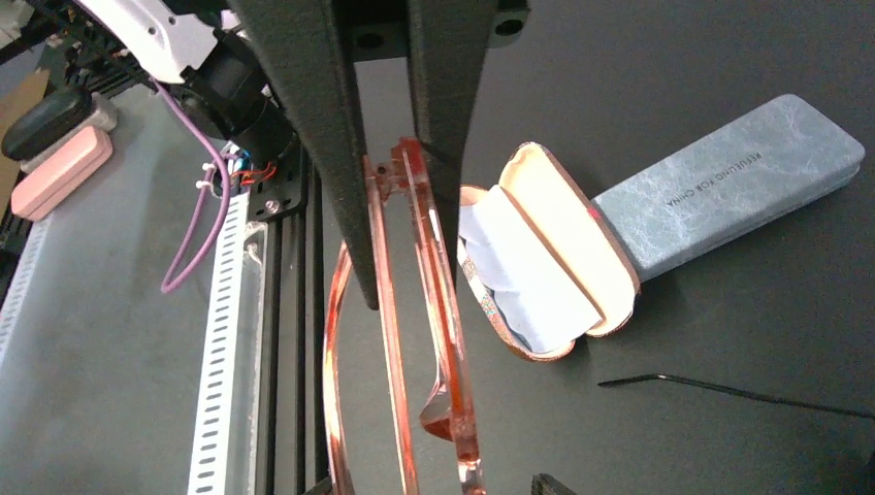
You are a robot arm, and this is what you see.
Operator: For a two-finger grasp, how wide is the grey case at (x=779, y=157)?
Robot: 0.070 m
